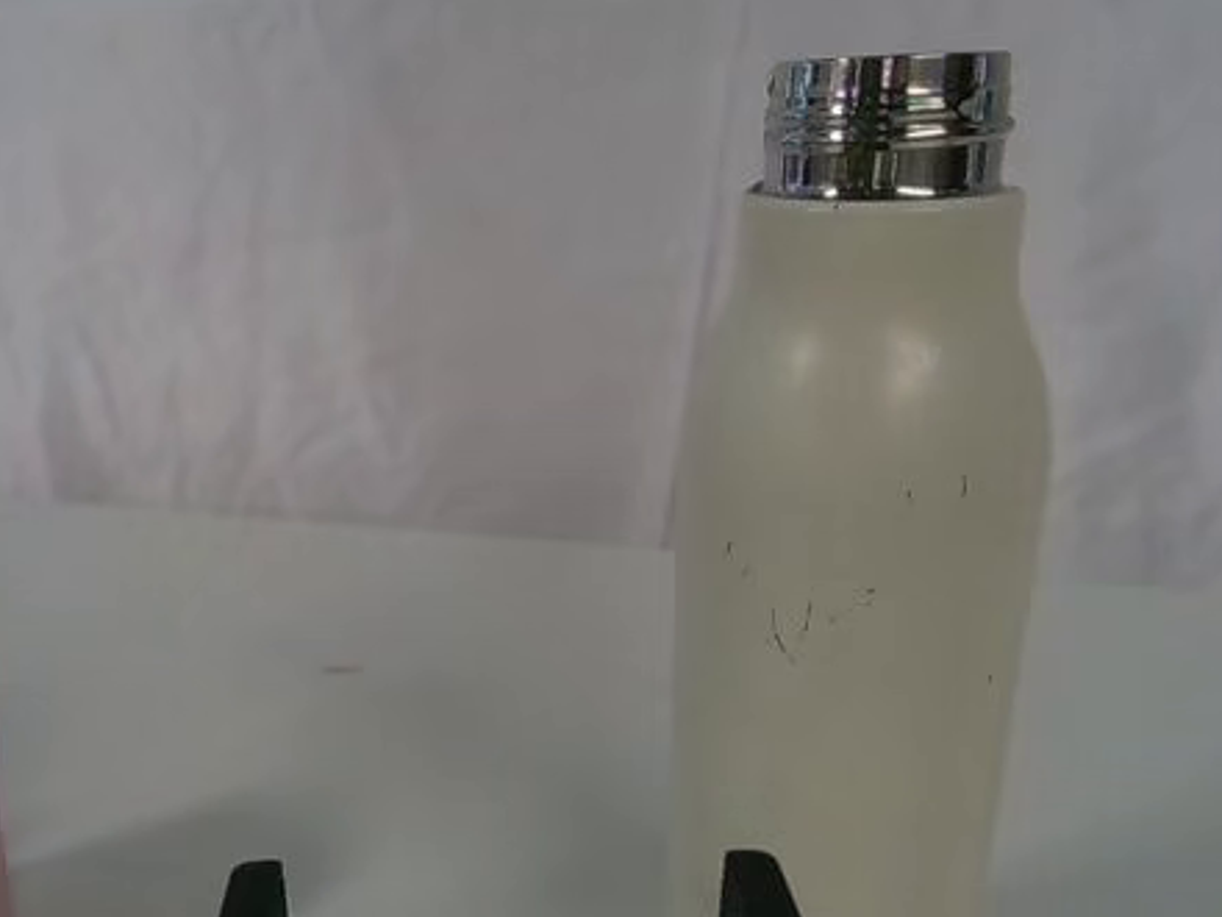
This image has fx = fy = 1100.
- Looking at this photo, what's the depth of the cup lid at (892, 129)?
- Looks like 18.5 cm.
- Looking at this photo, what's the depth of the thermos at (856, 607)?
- Looks like 19.8 cm.
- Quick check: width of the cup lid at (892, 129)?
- Approximately 2.3 cm.
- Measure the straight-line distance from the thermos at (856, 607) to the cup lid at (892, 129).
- About 8.3 cm apart.
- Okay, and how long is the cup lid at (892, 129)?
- It's 4.1 cm long.
